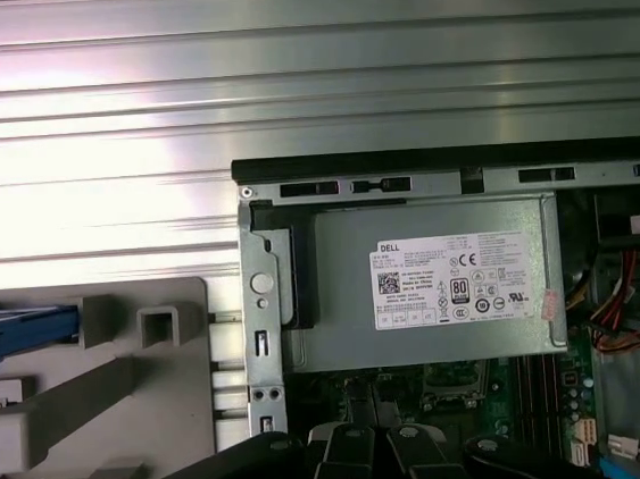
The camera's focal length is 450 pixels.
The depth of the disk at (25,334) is 11 inches.
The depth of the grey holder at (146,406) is 14 inches.
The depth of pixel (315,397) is 14 inches.
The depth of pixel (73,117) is 15 inches.
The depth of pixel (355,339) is 8 inches.
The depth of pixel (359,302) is 8 inches.
